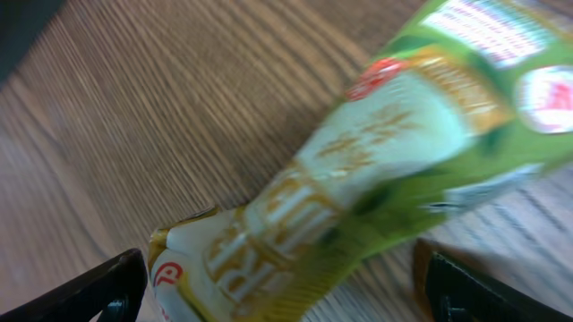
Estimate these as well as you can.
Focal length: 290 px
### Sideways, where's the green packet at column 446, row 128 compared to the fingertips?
3.6 centimeters to the right

